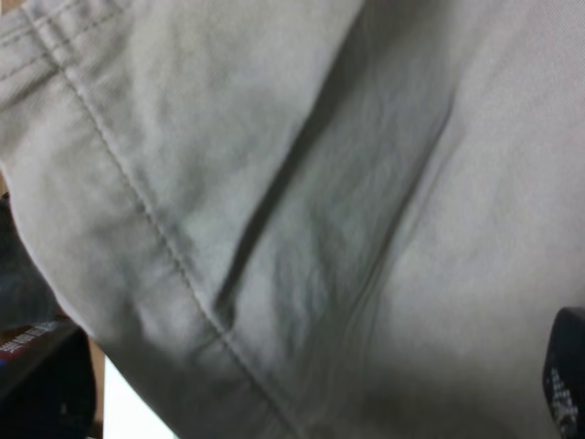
Range to point [371, 331]? Answer in a sentence.
=> The z-distance from the camera to point [371, 331] is 18 centimeters.
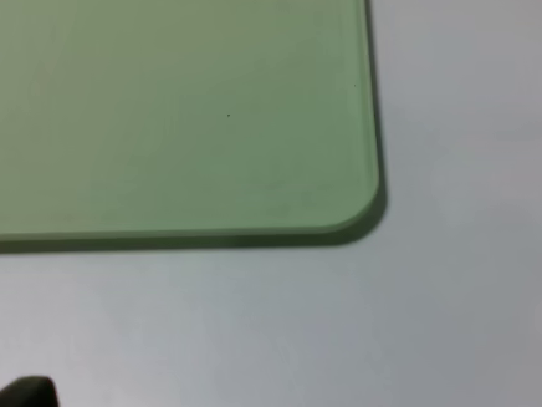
Range to point [497, 66]? Answer in a sentence.
=> The z-distance from the camera to point [497, 66] is 46 centimeters.
